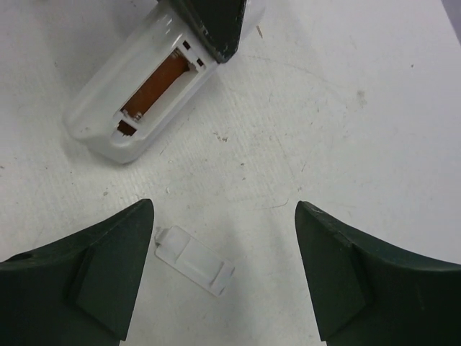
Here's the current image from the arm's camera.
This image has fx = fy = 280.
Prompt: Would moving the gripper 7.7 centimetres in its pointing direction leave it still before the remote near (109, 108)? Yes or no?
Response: No.

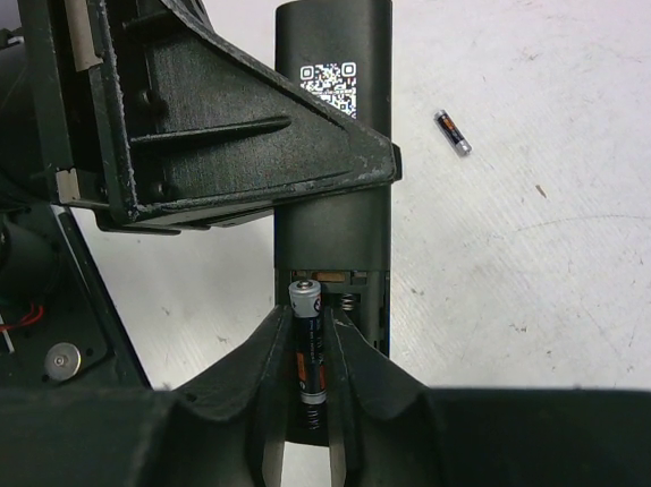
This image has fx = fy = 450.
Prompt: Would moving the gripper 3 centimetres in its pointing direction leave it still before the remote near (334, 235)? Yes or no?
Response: No.

